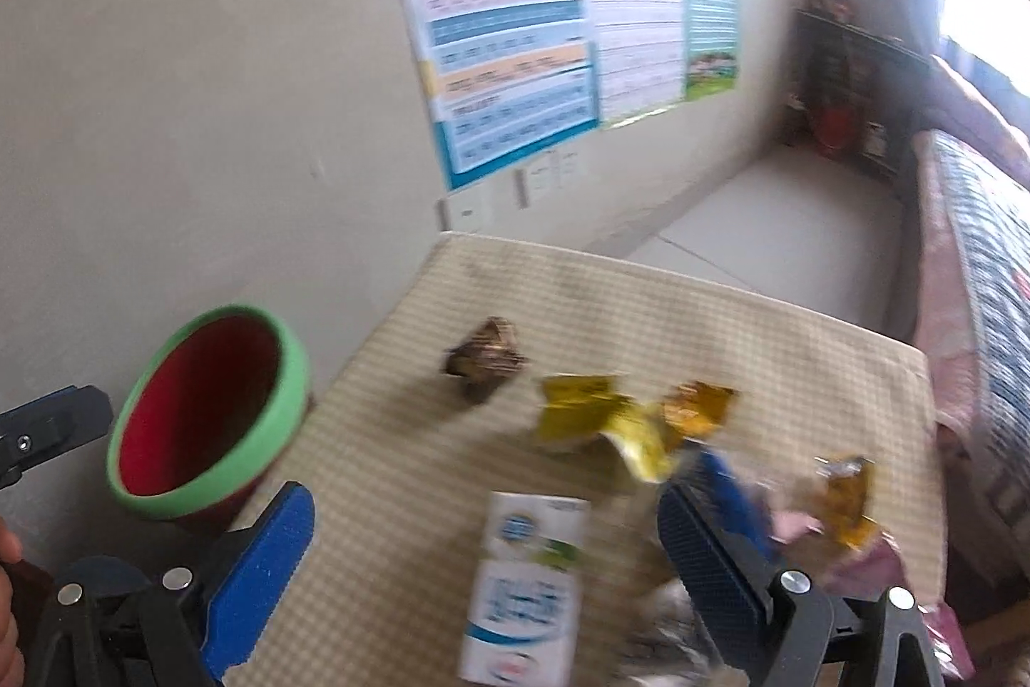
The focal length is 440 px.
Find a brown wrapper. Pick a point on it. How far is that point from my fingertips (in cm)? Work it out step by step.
Where the fingertips would meet: pixel (488, 489), depth: about 12.9 cm
Brown wrapper: pixel (485, 359), depth: about 31.0 cm
Forward = object depth - fingertip depth = 31.0 - 12.9 = 18.1 cm
Right of the fingertips: about -0.1 cm
Down from the fingertips: about -4.4 cm
Distance = sqrt(forward^2 + right^2 + down^2) = sqrt(18.1^2 + (-0.1)^2 + (-4.4)^2) = 18.6 cm
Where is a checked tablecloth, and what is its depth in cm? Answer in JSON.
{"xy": [371, 502], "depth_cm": 28.9}
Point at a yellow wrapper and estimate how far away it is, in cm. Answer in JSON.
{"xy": [592, 424], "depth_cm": 26.7}
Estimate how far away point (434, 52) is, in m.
0.508
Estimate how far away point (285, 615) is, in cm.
23.8
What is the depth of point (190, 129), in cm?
36.9
